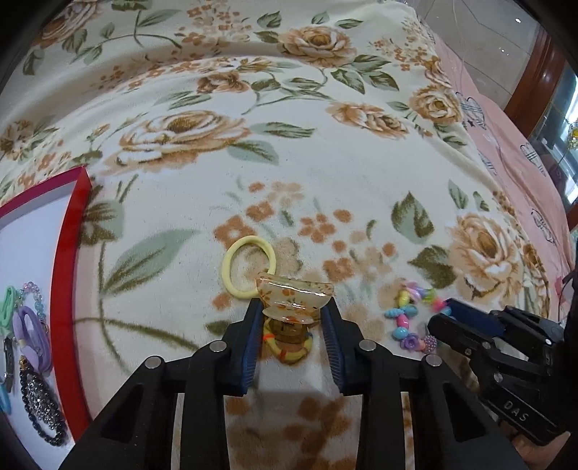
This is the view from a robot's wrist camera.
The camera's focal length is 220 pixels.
- farther item, the spot at pixel x=288, y=127 vs the spot at pixel x=419, y=304: the spot at pixel x=288, y=127
- farther from camera (the spot at pixel x=271, y=401 vs the spot at pixel x=332, y=232): the spot at pixel x=332, y=232
- proximity winner the spot at pixel x=110, y=252 vs the spot at pixel x=236, y=97: the spot at pixel x=110, y=252
- Euclidean distance the spot at pixel x=419, y=304 to the spot at pixel x=332, y=232: 85 mm
